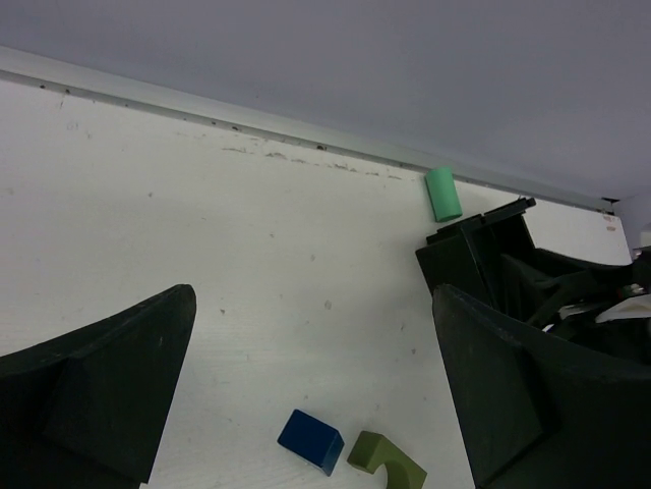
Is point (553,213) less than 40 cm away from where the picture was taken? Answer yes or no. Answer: No
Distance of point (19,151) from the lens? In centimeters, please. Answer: Approximately 27.8 cm
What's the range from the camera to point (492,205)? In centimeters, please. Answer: Approximately 54.0 cm
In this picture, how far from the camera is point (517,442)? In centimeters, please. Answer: Approximately 8.5 cm
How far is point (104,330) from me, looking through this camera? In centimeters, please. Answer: Approximately 9.9 cm
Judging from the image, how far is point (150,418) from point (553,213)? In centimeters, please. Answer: Approximately 64.8 cm
